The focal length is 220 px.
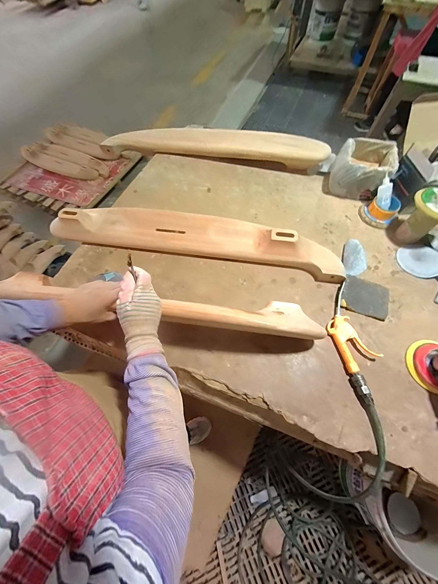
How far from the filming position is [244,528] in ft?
3.274

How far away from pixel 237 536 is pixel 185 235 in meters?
1.310

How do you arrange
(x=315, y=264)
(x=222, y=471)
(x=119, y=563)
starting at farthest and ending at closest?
(x=222, y=471) > (x=315, y=264) > (x=119, y=563)

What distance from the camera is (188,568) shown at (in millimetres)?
929

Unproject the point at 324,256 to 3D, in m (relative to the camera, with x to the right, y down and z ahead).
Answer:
(0.290, -0.096, 0.607)

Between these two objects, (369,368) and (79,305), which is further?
(369,368)

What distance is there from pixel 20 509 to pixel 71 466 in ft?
0.130

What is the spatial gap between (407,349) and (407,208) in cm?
44.9

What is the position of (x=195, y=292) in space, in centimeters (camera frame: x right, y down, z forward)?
(-6.5, 0.3, 62.0)

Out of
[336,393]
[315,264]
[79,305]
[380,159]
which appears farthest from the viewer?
[380,159]

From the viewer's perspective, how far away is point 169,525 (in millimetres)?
209

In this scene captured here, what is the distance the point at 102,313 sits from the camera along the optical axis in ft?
1.438

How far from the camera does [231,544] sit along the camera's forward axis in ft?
3.199

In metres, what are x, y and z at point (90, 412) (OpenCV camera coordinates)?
(-0.141, 0.132, 0.244)

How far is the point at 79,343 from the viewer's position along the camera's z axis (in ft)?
2.091

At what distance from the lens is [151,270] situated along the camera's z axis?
2.147 ft

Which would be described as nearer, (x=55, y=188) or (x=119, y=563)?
(x=119, y=563)

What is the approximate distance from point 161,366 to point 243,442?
40.61 inches

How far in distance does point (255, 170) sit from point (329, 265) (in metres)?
0.481

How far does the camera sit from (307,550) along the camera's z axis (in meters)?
0.963

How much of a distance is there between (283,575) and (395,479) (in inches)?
36.22

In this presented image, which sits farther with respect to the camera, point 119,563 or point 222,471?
point 222,471

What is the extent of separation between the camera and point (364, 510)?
2.923 feet
